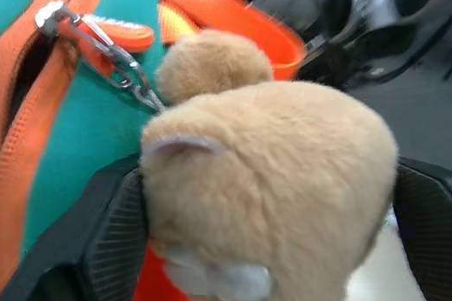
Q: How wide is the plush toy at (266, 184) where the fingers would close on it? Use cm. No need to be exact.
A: 6
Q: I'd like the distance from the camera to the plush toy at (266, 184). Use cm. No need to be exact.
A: 7
